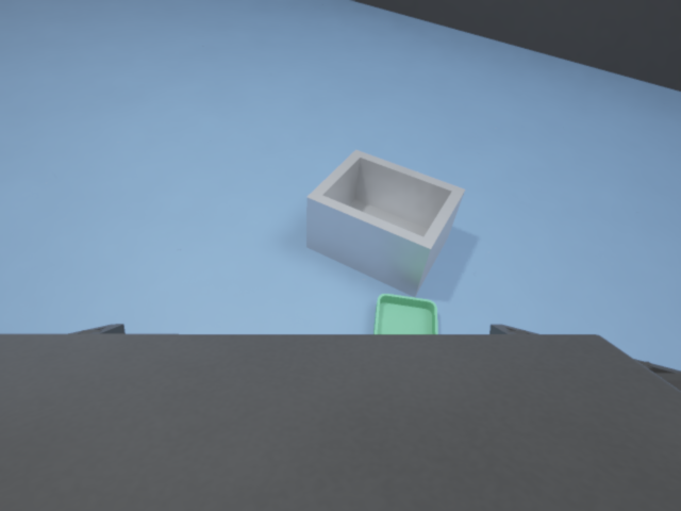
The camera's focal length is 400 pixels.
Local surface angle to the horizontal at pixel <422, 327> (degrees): 0
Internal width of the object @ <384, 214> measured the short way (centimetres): 5.5
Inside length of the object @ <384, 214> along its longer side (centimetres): 7.3
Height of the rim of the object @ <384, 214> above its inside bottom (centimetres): 4.0
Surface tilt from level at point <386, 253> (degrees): 90
